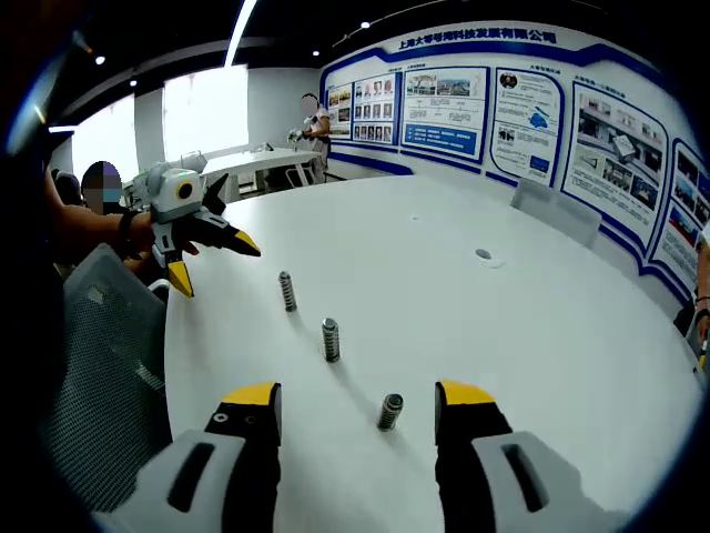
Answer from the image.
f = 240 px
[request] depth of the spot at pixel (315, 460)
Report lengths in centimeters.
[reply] About 15.2cm.
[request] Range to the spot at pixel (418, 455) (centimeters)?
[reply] About 15.6cm.
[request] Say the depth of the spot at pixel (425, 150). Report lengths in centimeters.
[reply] About 234.7cm.
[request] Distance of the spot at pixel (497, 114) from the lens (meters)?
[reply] About 1.454m.
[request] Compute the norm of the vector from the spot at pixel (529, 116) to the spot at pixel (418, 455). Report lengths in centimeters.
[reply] About 225.1cm.
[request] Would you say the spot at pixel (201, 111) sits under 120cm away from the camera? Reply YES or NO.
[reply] NO.
